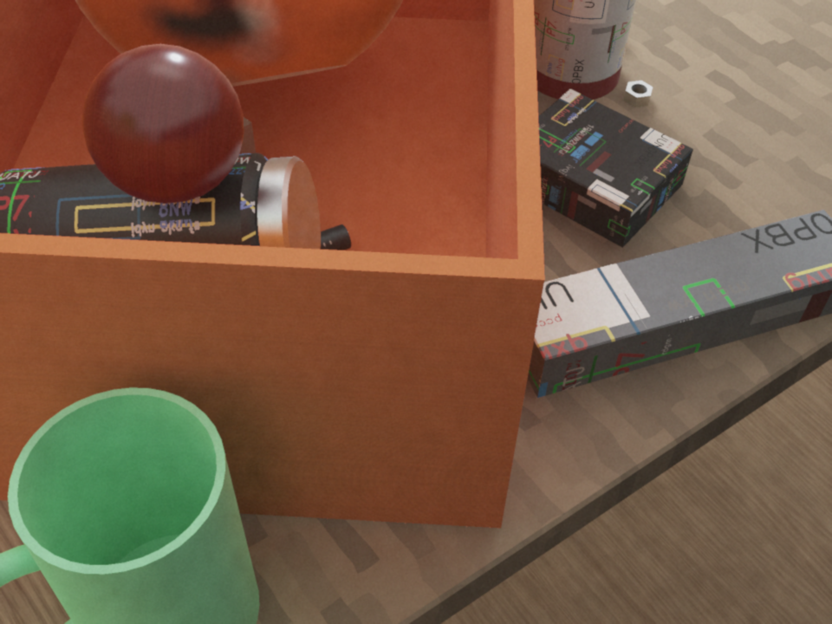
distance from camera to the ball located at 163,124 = 39cm
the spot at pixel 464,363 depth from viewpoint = 36cm
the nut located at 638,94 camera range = 64cm
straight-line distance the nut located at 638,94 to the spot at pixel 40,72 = 38cm
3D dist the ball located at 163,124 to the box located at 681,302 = 26cm
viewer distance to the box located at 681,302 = 50cm
